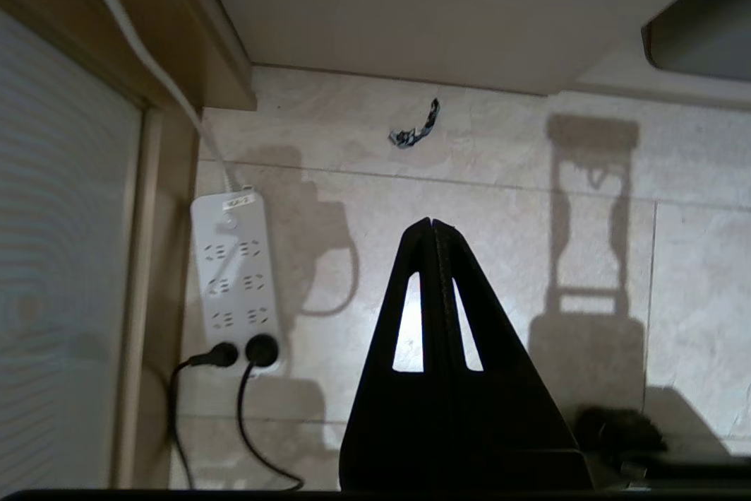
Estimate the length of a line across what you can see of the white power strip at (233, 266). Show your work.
Actual size ≈ 17.6 cm
Endpoints: (224, 193), (244, 345)
Size in pixels = √((244 − 224)² + (345 − 193)²) = 153 px
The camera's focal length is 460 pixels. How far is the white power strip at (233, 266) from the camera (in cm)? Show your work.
Depth = focal length × actual size ÷ size in pixels = 460 × 17.6 ÷ 153 = 52.9 cm
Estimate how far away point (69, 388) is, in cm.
36.5
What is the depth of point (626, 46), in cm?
58.0
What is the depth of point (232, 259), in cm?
53.2
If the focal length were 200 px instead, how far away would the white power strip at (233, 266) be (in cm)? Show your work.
Depth = focal length × actual size ÷ size in pixels = 200 × 17.6 ÷ 153 = 23.0 cm
